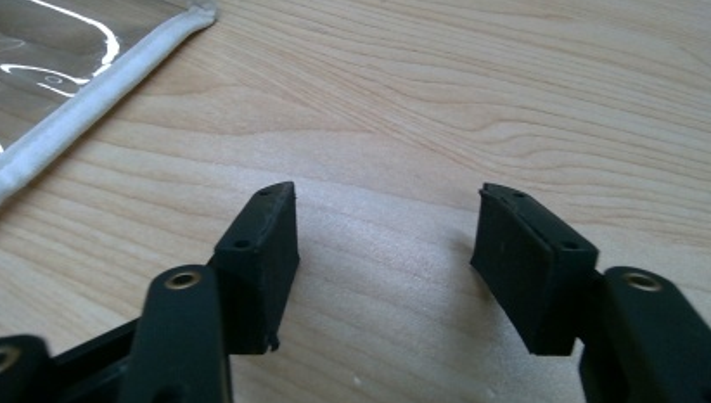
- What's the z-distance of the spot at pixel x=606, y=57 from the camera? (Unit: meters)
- 0.151 meters
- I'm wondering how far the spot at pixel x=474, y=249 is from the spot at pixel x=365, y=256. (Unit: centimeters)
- 3.1 centimeters
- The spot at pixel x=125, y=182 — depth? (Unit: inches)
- 4.7 inches
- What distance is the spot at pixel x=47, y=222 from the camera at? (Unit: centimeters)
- 11.3 centimeters
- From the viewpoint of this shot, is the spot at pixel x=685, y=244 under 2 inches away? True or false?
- false
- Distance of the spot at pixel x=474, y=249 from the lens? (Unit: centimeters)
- 10.8 centimeters
